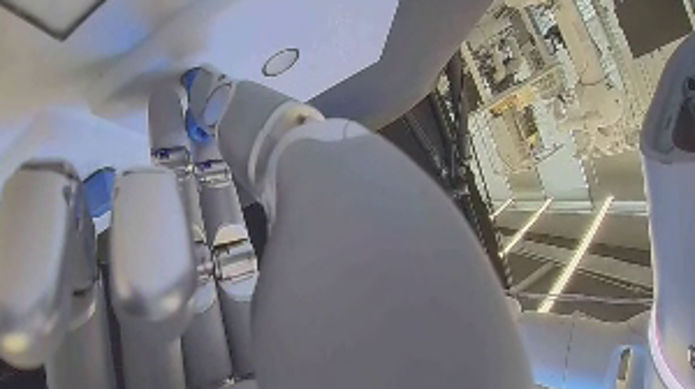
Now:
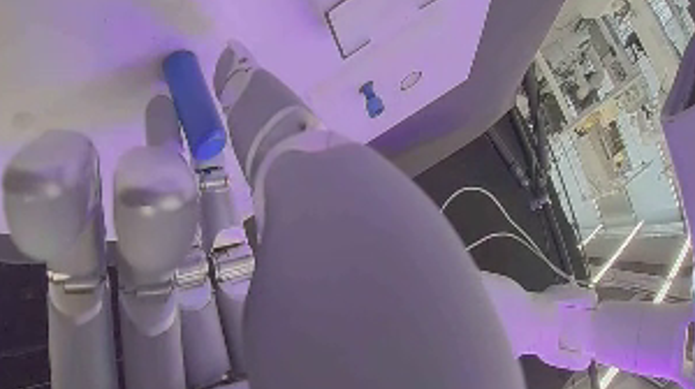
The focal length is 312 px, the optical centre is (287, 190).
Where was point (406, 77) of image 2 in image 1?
[273, 56]
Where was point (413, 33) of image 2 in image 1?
out of view
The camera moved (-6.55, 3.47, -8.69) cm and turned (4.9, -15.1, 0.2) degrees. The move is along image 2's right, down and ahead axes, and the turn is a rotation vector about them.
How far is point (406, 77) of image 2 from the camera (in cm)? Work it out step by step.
Match in image 1: (273, 56)
Lens distortion: too large to triangulate
Depth ≈ 24.6 cm
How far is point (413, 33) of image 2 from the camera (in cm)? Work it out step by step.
Match in image 1: out of view, so can't triangulate
Depth ≈ 19.8 cm
